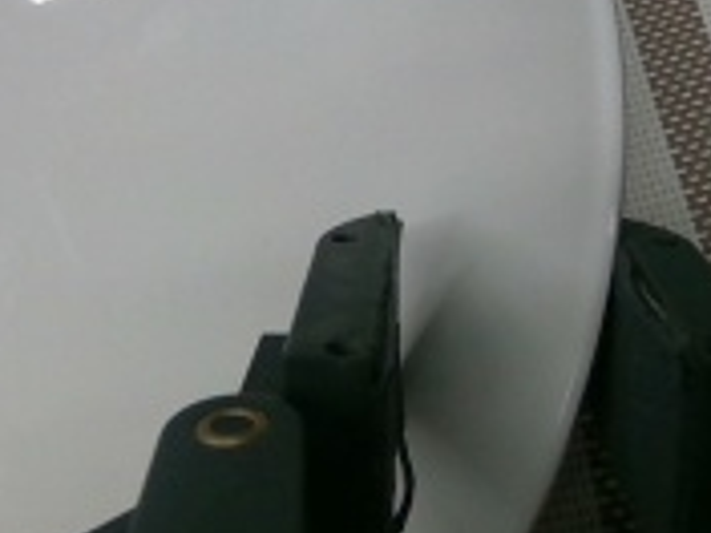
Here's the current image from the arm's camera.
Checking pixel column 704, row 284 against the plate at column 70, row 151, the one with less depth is pixel column 704, row 284.
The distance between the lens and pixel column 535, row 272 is 0.09 m.
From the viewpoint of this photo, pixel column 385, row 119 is 0.11 m away.
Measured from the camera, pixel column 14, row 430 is 0.14 m away.
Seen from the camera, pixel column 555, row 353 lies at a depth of 0.09 m.
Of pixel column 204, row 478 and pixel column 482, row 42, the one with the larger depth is pixel column 482, row 42.
